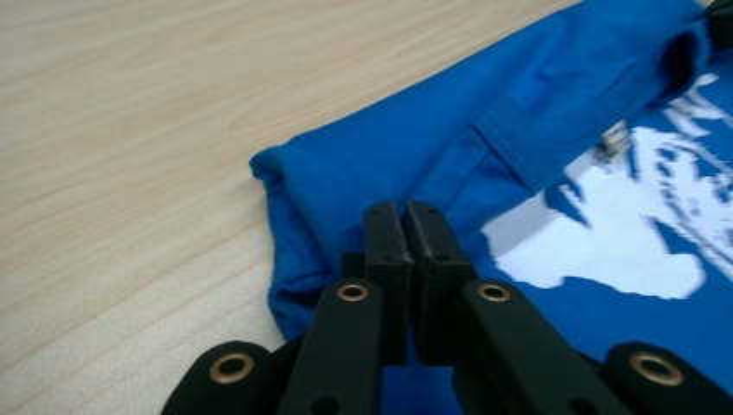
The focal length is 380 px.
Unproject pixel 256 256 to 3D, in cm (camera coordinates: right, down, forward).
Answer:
(-3.6, 1.6, 12.4)

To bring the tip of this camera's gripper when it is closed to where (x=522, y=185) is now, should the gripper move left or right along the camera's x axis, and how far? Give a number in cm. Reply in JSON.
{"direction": "right", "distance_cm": 4.1}

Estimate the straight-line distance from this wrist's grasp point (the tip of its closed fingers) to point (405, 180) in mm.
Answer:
25

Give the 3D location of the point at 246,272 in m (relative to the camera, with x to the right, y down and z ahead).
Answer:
(-0.039, 0.021, 0.122)

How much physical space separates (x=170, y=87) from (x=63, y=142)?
0.050m

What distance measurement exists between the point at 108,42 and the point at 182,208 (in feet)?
0.405

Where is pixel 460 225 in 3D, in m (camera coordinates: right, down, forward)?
(0.029, 0.005, 0.114)

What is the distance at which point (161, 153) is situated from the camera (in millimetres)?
150

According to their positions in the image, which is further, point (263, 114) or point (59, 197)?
point (263, 114)

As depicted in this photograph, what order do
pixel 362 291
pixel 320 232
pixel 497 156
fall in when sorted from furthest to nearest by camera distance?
1. pixel 497 156
2. pixel 320 232
3. pixel 362 291

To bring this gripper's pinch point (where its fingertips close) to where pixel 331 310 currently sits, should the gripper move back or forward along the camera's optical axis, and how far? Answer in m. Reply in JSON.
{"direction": "back", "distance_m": 0.048}

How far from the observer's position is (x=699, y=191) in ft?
0.510

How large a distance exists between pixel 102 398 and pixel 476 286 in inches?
3.91

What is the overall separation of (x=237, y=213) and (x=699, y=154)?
202 millimetres

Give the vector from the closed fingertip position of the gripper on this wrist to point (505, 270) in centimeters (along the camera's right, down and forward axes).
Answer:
(3.3, 1.2, 0.2)

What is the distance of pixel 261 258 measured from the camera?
121 millimetres

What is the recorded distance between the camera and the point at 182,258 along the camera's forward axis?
4.83 inches

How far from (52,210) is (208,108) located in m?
0.071

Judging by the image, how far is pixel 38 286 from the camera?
4.46 inches

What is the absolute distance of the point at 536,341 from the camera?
0.057m

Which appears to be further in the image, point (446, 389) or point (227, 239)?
point (227, 239)

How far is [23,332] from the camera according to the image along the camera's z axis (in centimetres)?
10.5

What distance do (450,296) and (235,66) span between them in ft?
0.543

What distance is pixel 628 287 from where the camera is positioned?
0.110 m

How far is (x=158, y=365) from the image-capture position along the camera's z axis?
0.103 metres

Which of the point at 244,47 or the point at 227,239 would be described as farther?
the point at 244,47

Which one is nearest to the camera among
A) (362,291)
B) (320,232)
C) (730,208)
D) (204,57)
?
(362,291)
